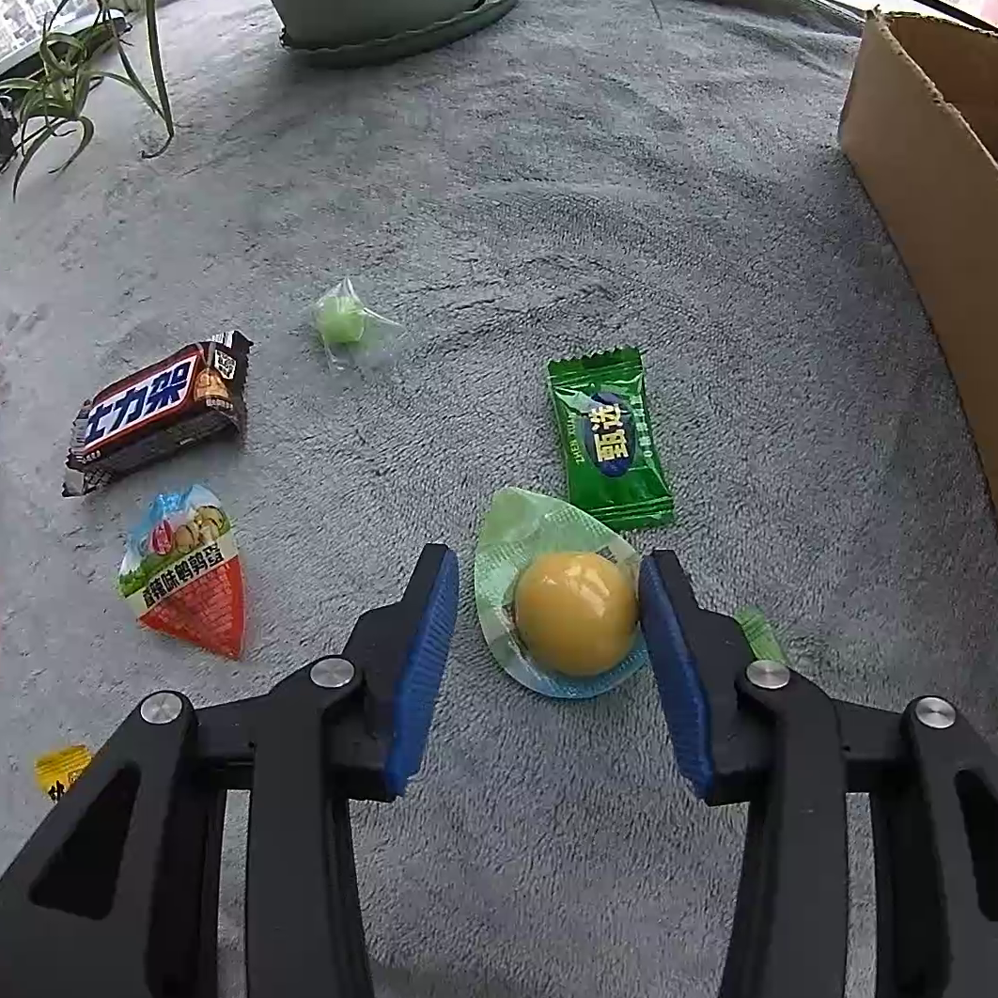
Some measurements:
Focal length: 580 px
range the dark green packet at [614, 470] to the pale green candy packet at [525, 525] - 25 mm.
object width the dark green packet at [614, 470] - 22 mm.
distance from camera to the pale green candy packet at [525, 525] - 135 mm.
